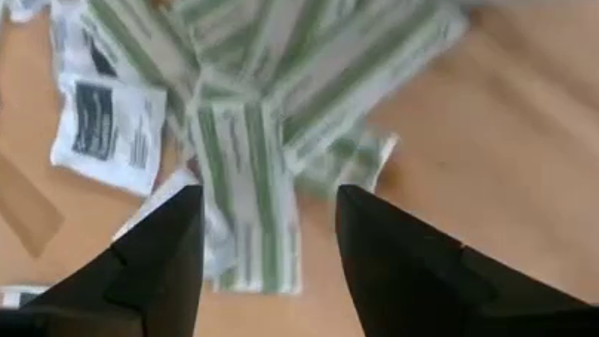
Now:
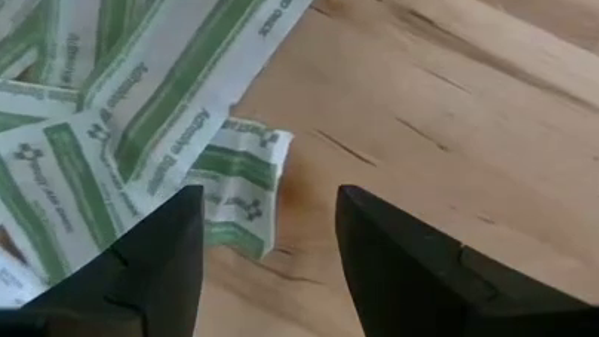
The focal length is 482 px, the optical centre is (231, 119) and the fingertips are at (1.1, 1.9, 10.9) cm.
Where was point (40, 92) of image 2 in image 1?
[241, 79]
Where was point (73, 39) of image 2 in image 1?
[267, 50]
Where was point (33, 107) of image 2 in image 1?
[233, 87]
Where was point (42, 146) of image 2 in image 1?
[239, 114]
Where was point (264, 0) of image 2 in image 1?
[398, 51]
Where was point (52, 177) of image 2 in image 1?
[240, 134]
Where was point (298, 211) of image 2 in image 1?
[393, 191]
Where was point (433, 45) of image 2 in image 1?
[506, 103]
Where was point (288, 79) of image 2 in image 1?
[403, 104]
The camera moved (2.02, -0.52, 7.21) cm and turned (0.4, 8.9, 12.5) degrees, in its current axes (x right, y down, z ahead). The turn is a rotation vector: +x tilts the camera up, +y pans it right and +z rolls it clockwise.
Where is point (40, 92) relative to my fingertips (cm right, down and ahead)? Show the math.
In image 1: (241, 79)
Lens distortion: small
Corrected for the turn = (241, 79) rotated by (-0.4, -8.9, -12.5) degrees = (158, 89)
Disparity in x = 158 - 40 = 118 px
Pixels from centre = 158 - 231 = -73 px
Depth = (focal length × move right - pixels from centre × move ahead) / disparity = (482 × 2.02 - (-73) × 7.21) / 118 = (973.64 - (-526.33)) / 118 = 1499.97 / 118 = 12.7 cm
Right of the camera = (x - centre x) × depth / focal length = (40 - 231) × 12.7 / 482 = -5.0 cm
Down from the camera = (y - centre y) × depth / focal length = (92 - 119) × 12.7 / 482 = -0.7 cm
From the fingertips = (right, down, depth) - fingertips = (-5.0, -0.7, 12.7) - (1.1, 1.9, 10.9) = (-6.1, -2.6, 1.8) cm
Is that point where the fingertips would close? no
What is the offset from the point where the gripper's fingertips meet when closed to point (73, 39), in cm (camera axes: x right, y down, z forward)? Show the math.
In image 1: (267, 50)
Lens distortion: small
Corrected for the turn = (267, 50) rotated by (-0.4, -8.9, -12.5) degrees = (177, 55)
Disparity in x = 177 - 73 = 104 px
Pixels from centre = 177 - 231 = -54 px
Depth = (focal length × move right - pixels from centre × move ahead) / disparity = (482 × 2.02 - (-54) × 7.21) / 104 = (973.64 - (-389.34)) / 104 = 1362.98 / 104 = 13.1 cm
Right of the camera = (x - centre x) × depth / focal length = (73 - 231) × 13.1 / 482 = -4.3 cm
Down from the camera = (y - centre y) × depth / focal length = (39 - 119) × 13.1 / 482 = -2.2 cm
From the fingertips = (right, down, depth) - fingertips = (-4.3, -2.2, 13.1) - (1.1, 1.9, 10.9) = (-5.4, -4.1, 2.2) cm
Is that point where the fingertips would close? no
